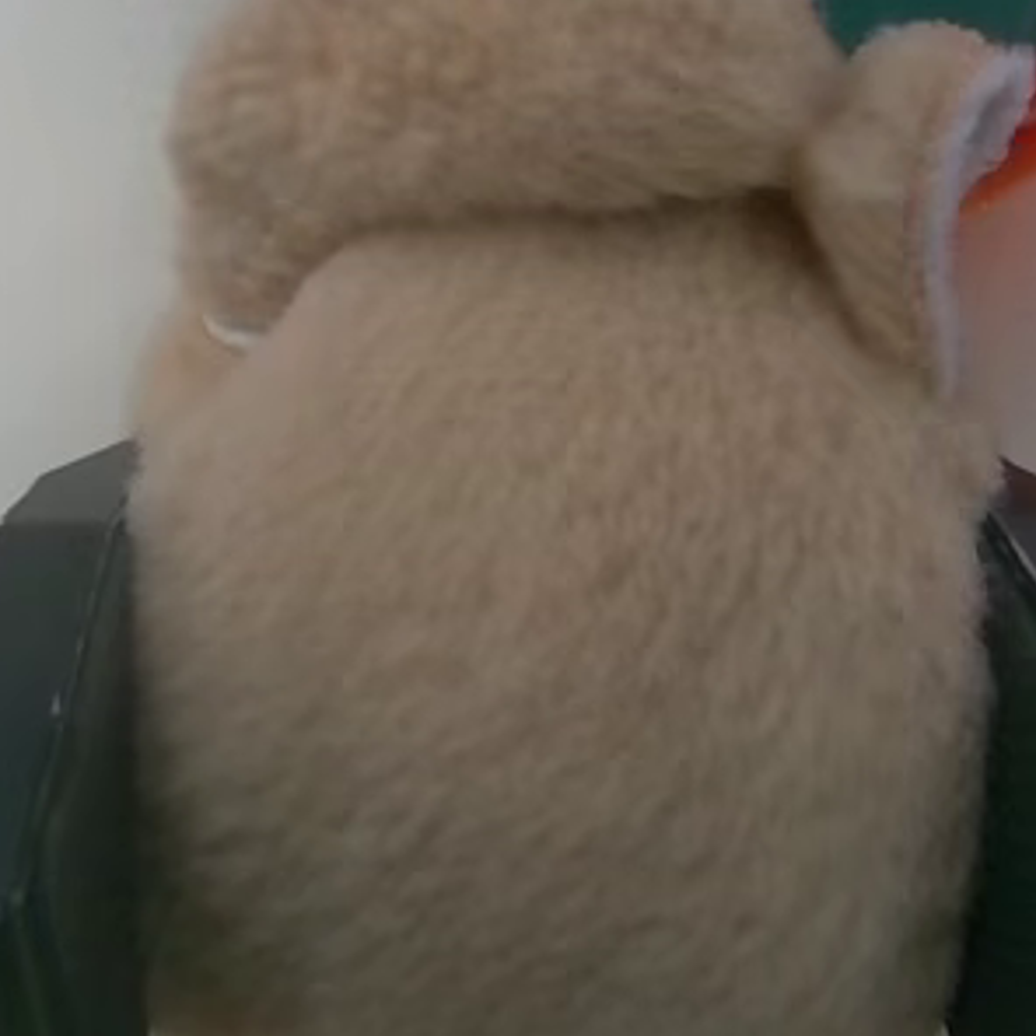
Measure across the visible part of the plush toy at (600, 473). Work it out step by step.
Real size ≈ 4.8 cm
Endpoints: (139, 443), (988, 500)
Apparent size = √((988 − 139)² + (500 − 443)²) = 851 px
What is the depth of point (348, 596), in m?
0.069
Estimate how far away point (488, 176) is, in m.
0.075
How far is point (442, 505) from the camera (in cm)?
6.9
